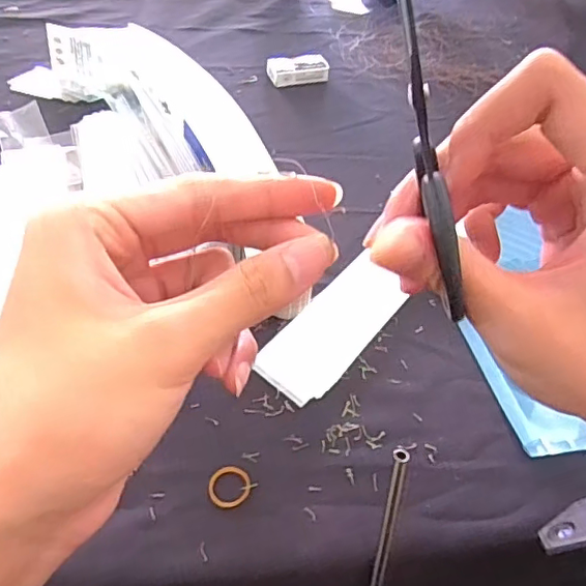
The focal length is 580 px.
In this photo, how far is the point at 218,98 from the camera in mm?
480

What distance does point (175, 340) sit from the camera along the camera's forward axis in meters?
0.170

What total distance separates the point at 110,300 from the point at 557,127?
0.480 feet

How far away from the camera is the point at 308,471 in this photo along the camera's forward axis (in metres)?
0.305

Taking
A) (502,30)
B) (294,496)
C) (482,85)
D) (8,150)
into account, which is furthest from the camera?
(502,30)

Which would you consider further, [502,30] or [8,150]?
[502,30]

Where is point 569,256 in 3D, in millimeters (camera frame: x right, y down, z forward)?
(91, -12, 193)

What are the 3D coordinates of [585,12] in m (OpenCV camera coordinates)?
(0.392, -0.375, 0.785)

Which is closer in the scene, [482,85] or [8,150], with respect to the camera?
[8,150]

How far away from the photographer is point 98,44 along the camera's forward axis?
1.786 ft

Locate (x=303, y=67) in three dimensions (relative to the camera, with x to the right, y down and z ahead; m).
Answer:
(0.011, -0.230, 0.599)

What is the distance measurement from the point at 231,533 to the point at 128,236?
0.526ft

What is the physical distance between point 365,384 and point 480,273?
0.566 ft

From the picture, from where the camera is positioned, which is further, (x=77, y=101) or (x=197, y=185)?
(x=77, y=101)

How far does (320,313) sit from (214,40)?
0.441 meters

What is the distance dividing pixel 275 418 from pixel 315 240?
15.0 centimetres

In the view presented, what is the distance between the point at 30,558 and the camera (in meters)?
0.175

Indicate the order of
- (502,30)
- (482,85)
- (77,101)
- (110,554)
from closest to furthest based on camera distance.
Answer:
(110,554)
(77,101)
(482,85)
(502,30)

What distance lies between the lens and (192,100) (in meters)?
0.482

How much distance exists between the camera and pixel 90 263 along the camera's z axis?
18.4cm

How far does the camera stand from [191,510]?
0.287 m

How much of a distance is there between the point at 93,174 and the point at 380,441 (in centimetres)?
30.0

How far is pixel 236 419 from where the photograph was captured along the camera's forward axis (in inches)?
12.71
